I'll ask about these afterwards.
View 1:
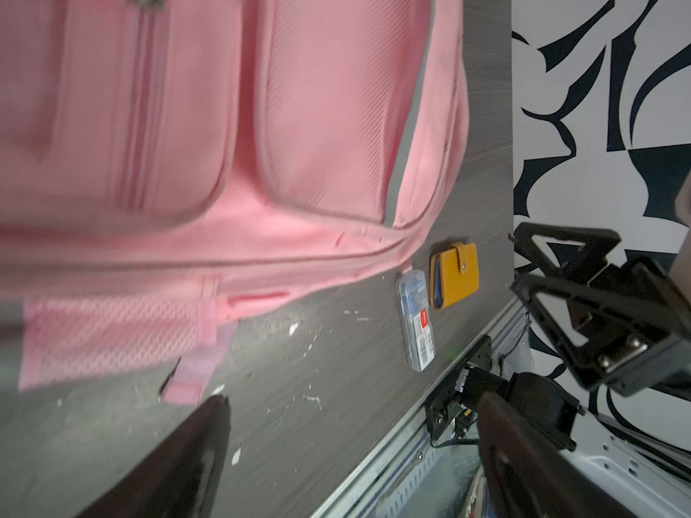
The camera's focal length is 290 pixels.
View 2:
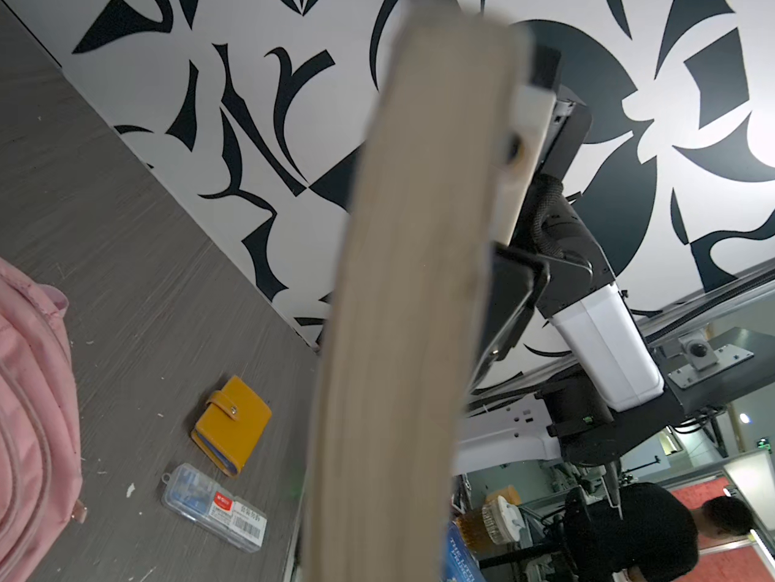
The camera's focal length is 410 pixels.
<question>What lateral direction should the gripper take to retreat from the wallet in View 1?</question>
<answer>left</answer>
